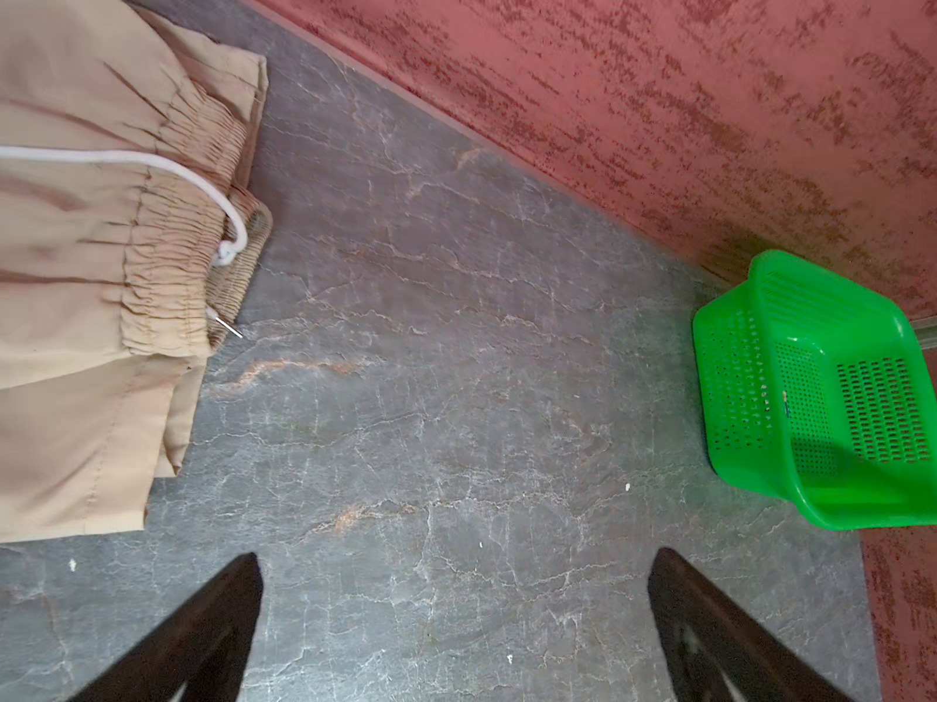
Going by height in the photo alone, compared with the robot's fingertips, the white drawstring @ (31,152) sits higher.
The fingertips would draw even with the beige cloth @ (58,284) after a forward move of 0.132 metres.
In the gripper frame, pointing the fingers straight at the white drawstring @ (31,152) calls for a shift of 0.222 metres left and 0.081 metres up.
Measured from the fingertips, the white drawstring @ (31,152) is 0.292 metres away.
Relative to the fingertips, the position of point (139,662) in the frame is lower.
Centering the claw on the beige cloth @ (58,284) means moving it 0.197 metres left and 0.026 metres up.
